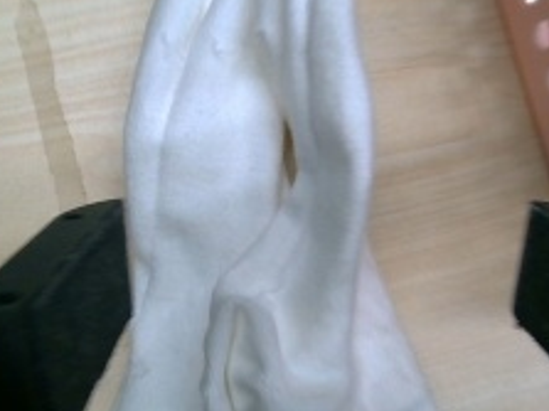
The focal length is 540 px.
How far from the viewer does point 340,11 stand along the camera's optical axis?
5.61 inches

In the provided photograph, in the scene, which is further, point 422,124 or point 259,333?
point 422,124

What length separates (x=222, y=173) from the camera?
160mm

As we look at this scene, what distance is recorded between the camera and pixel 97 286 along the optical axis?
8.8 cm

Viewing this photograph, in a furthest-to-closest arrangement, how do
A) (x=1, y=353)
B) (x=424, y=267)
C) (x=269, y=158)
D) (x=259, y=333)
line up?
(x=424, y=267) → (x=269, y=158) → (x=259, y=333) → (x=1, y=353)

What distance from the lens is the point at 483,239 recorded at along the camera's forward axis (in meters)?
0.18

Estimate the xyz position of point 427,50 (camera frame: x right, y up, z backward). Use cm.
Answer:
(5.5, 5.6, -19.4)

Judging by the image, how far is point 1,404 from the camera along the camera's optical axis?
0.07 metres

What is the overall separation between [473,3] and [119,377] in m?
0.18

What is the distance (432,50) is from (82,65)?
0.407 feet

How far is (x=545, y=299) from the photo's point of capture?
9.5 centimetres

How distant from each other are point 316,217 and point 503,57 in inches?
4.03

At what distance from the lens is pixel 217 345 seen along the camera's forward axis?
0.14 metres

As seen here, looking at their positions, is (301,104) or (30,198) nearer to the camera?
(301,104)

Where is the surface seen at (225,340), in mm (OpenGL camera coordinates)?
(-13, -36, -140)

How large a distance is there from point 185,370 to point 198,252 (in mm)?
39

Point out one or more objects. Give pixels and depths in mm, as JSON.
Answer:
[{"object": "sock", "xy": [259, 244], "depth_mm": 155}]

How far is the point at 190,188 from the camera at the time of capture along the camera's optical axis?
0.533 ft
